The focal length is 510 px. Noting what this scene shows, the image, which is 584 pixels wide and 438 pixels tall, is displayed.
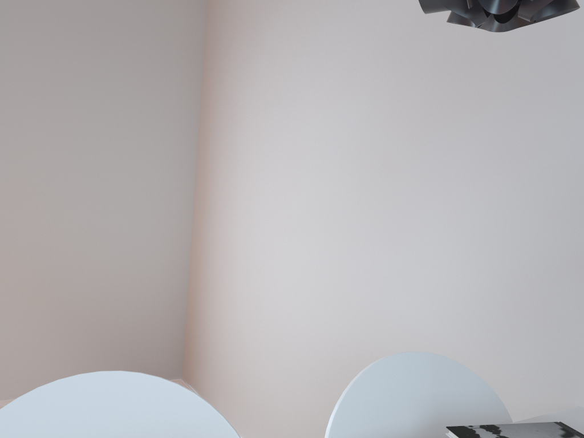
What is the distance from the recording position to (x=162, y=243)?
2851 millimetres

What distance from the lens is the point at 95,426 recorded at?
704 mm

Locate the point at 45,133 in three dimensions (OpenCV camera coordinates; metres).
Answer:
(-1.15, -0.40, 2.52)

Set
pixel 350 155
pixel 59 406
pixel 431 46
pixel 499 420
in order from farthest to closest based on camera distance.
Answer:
pixel 350 155 → pixel 431 46 → pixel 499 420 → pixel 59 406

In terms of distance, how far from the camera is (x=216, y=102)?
271 centimetres

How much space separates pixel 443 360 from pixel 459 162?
0.56 metres

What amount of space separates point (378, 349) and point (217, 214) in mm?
1326

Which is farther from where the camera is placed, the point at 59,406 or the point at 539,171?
the point at 539,171

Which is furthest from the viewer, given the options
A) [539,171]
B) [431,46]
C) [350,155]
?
[350,155]

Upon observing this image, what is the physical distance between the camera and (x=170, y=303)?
2.89 meters

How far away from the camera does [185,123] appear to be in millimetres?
2877

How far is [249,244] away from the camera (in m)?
2.30

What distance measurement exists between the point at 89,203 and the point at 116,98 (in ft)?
1.88

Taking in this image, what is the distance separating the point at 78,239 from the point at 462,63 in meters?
2.07

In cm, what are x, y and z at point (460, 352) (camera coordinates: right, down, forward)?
(46, 35, 127)

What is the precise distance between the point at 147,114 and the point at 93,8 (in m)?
0.59

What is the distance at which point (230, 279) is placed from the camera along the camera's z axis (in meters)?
2.45

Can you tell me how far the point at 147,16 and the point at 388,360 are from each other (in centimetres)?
244

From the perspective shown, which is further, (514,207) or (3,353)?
(3,353)

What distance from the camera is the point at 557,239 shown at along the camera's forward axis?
107cm

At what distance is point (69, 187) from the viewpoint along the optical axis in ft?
8.49

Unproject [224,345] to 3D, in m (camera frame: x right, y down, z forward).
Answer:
(-0.26, 0.65, 2.47)
